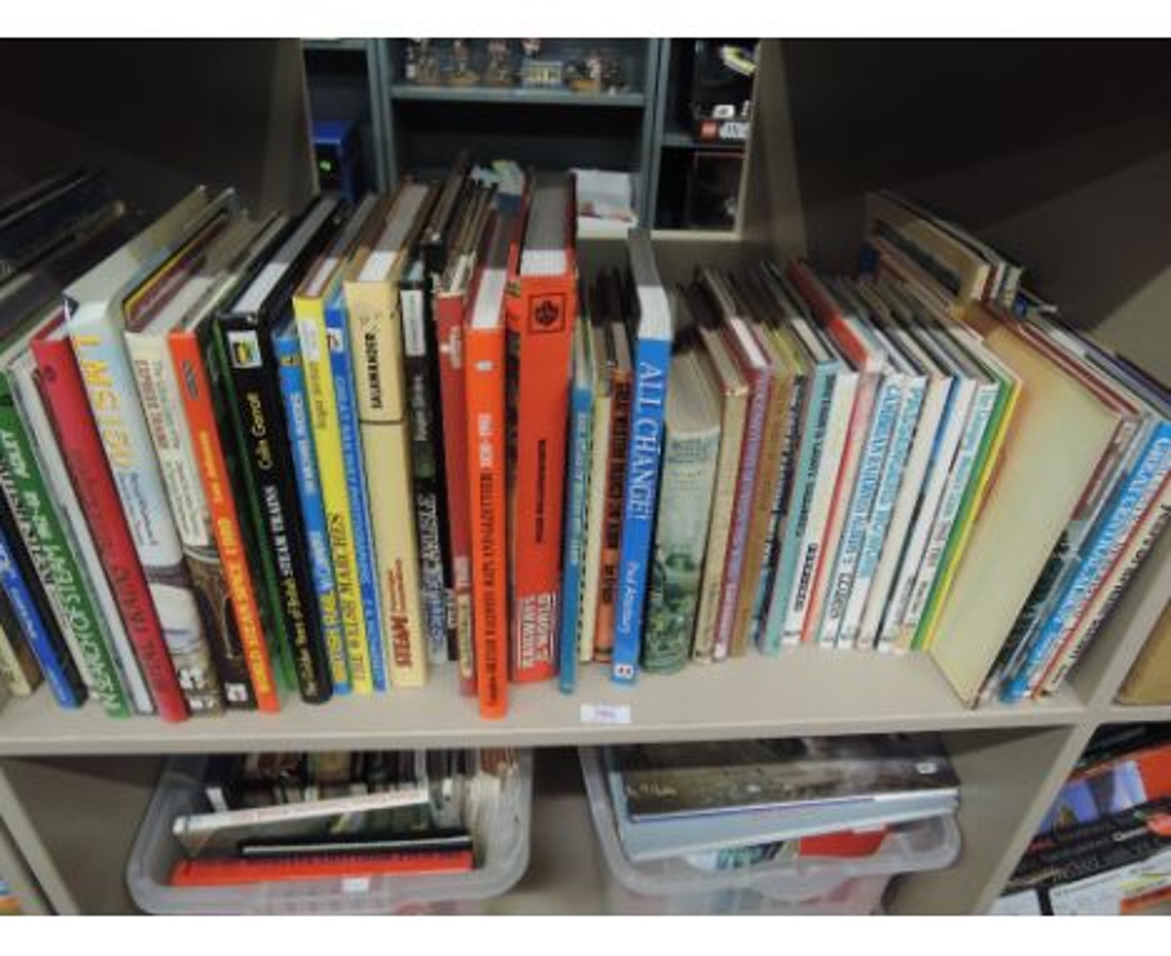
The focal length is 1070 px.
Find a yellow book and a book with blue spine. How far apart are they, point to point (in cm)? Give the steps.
Yellow book: at (391, 429), depth ≈ 71.2 cm
Book with blue spine: at (641, 451), depth ≈ 72.9 cm
Difference across the image ≈ 16.8 cm
Depth difference = 72.9 - 71.2 = 1.7 cm
Total distance = sqrt(difference across the image^2 + depth difference^2) = sqrt(16.8^2 + 1.7^2) = 16.9 cm
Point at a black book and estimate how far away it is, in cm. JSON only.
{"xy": [273, 444], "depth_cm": 70.3}
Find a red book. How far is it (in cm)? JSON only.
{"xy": [539, 416], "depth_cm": 70.2}
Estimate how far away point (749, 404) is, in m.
0.741
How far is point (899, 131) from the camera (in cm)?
105.4
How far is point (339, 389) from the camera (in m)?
0.691
